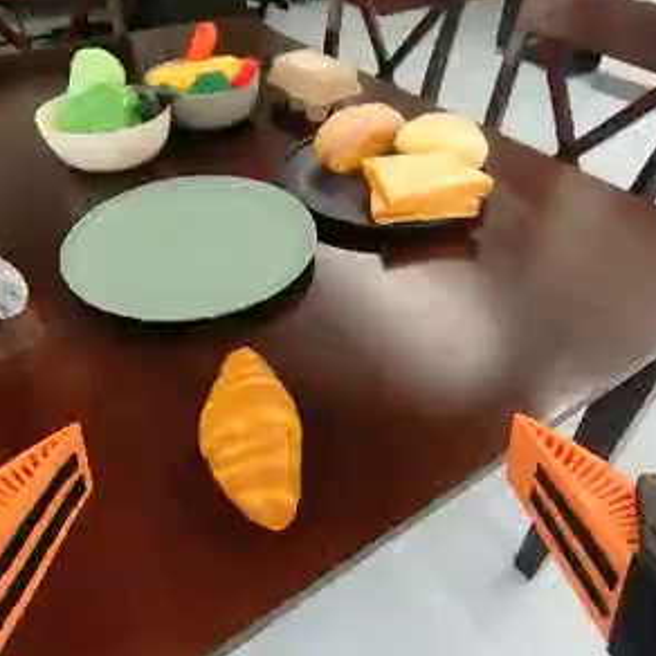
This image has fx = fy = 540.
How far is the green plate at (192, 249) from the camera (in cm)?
52.5
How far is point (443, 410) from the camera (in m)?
0.402
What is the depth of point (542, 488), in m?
0.160
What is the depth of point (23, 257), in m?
0.554
